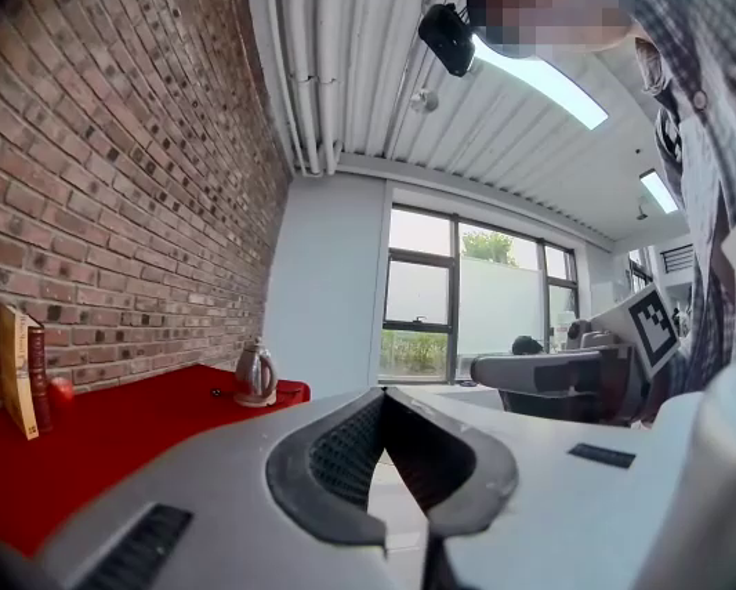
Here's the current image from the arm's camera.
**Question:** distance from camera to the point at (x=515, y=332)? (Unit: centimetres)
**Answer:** 250.5

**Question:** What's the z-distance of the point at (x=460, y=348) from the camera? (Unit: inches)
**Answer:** 93.3

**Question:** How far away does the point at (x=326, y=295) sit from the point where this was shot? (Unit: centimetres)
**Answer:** 196.9

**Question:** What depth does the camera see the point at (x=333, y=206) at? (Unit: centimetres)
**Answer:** 208.6

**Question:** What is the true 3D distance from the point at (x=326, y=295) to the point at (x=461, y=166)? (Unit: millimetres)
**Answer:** 2095

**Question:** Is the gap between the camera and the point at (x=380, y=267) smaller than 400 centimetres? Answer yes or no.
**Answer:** Yes

